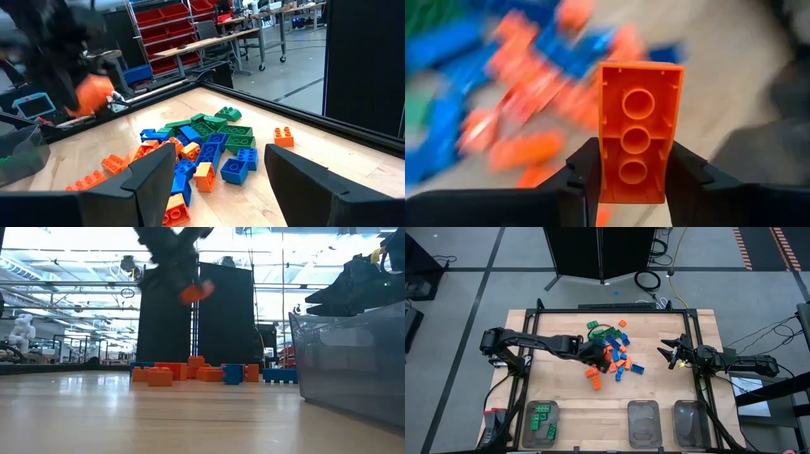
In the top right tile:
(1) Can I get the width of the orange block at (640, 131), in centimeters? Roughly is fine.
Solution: 3
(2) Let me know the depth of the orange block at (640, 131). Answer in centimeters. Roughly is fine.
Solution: 9
